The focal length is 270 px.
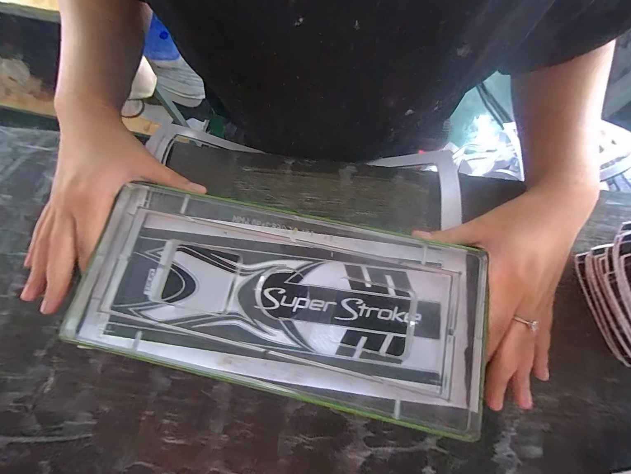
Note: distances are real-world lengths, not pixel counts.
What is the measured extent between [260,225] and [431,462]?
0.743ft

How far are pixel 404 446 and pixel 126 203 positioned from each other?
0.304 meters

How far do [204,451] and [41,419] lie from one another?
5.19 inches

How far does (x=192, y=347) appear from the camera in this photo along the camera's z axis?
214 mm

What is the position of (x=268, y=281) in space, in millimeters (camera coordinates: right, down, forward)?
(-41, 38, 237)

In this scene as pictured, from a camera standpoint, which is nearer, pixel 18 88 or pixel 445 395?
pixel 445 395

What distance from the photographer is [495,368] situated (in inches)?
7.92

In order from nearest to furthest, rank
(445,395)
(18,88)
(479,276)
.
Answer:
(445,395) < (479,276) < (18,88)

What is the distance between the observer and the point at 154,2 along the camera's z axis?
29.2 cm

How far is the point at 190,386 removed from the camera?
8.61 inches

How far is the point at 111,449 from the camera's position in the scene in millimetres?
209

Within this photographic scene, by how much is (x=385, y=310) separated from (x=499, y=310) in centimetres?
8.2

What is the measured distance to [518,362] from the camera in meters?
0.201

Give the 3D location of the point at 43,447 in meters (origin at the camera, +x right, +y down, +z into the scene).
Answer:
(-0.207, 0.161, 0.209)

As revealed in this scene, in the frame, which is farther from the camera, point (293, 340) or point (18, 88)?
point (18, 88)

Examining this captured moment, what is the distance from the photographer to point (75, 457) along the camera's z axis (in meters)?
0.207

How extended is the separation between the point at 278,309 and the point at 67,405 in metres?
0.180

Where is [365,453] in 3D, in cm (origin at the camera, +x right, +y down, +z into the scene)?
(3.8, 16.4, 20.7)

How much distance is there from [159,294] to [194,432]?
110 mm

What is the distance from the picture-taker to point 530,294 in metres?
0.200

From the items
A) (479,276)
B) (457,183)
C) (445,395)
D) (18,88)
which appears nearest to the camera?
(445,395)

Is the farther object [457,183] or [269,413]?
[457,183]

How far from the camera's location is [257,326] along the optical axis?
0.738 ft
